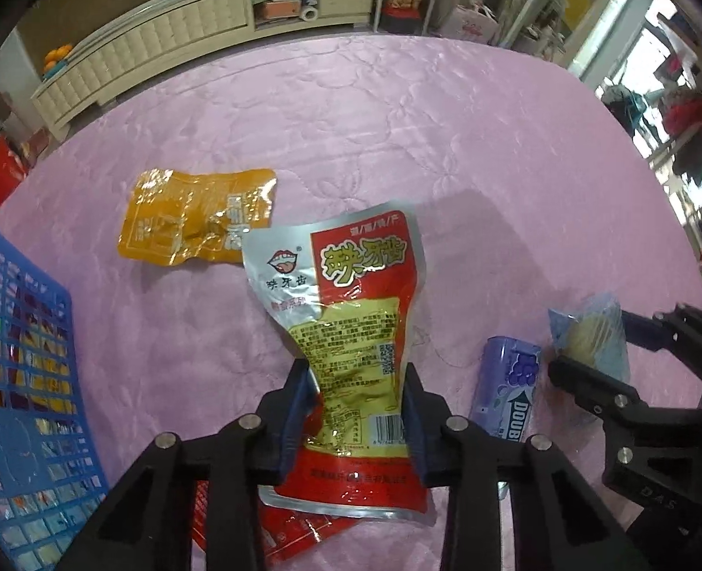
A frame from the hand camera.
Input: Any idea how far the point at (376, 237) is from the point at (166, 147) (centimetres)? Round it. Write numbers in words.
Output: seventeen centimetres
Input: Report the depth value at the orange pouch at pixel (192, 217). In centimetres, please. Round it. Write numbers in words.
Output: fourteen centimetres
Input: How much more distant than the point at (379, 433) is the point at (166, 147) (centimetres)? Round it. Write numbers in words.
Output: six centimetres
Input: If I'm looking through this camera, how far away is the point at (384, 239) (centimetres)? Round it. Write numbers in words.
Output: twelve centimetres
